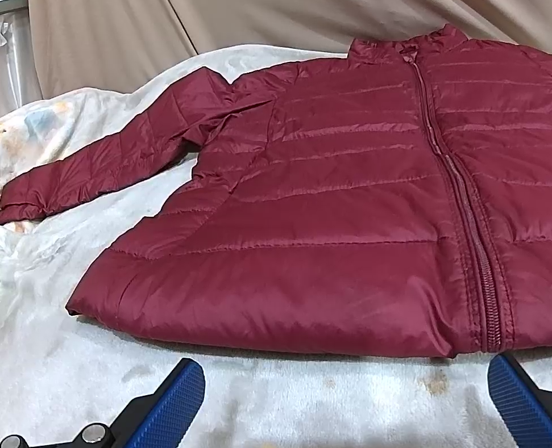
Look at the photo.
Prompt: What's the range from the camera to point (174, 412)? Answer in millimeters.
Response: 89 mm

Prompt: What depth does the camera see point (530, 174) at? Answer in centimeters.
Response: 18.3 cm

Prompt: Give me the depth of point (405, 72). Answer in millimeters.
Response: 423 mm

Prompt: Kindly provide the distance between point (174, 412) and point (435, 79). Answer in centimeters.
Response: 44.4 cm

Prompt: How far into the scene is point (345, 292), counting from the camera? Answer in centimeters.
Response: 14.8 cm

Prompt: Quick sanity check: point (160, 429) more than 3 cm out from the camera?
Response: Yes

